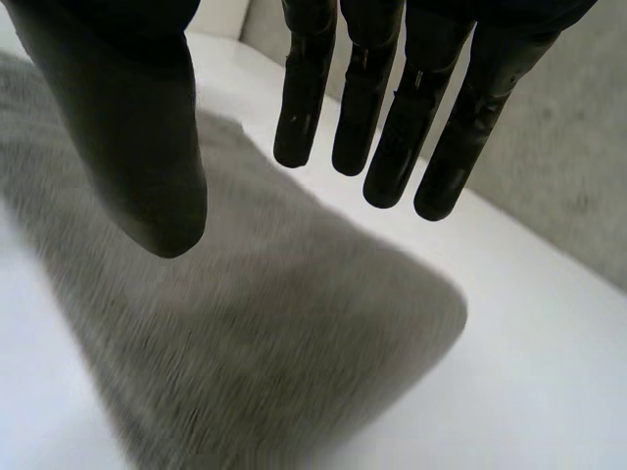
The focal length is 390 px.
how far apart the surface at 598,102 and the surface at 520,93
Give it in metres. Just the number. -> 0.098
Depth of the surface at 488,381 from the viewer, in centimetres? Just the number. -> 31.0
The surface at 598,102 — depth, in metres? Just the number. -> 0.514
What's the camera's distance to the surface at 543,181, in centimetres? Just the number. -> 57.2
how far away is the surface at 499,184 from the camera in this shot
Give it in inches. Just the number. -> 24.1
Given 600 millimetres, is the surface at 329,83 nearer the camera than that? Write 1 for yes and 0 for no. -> 0
